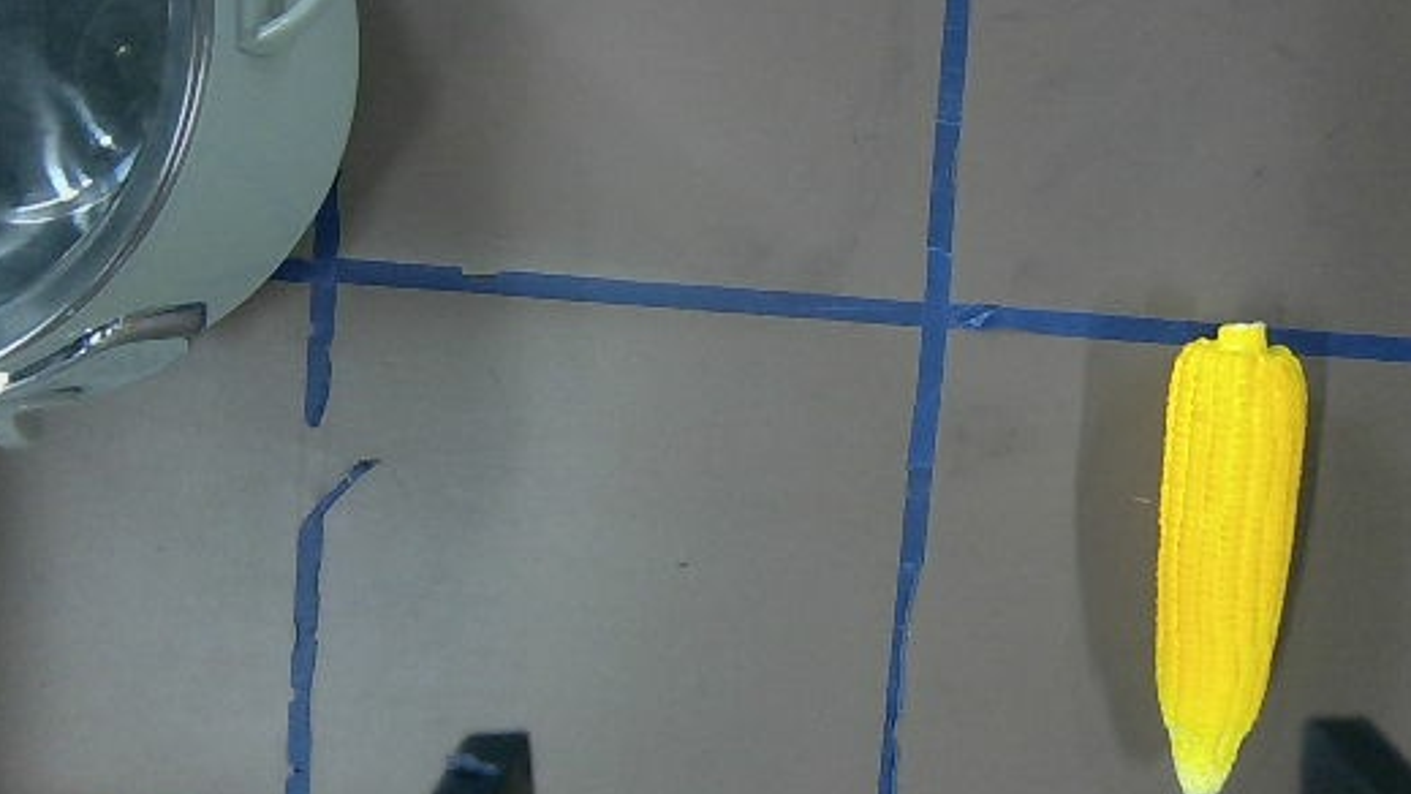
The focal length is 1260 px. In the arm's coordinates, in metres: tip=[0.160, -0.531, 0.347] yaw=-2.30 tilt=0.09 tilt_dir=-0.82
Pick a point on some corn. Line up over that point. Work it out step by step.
Corn: at (1235, 398)
Where the gripper would land: (847, 437)
Error right in the picture ≈ 0.140 m
Error up in the picture ≈ 0.015 m
Picture right, in the arm's axes = (cos(yaw), sin(yaw)) = (cos(-2.30), sin(-2.30)) = (-0.666, -0.746)
Picture up, in the arm's axes = (-sin(yaw), cos(yaw)) = (0.746, -0.666)
Move = error right · picture right + error up · picture up = 0.140 · (-0.666, -0.746) + 0.015 · (0.746, -0.666) = (-0.082, -0.114) m
Goal = tip + move = (0.160, -0.531) + (-0.082, -0.114) = (0.078, -0.645) m
Distance to move = √((-0.082)² + (-0.114)²) = 0.140 m
Lined up before the move (within 0.02 m)? 0.140 ≥ 0.02, so no
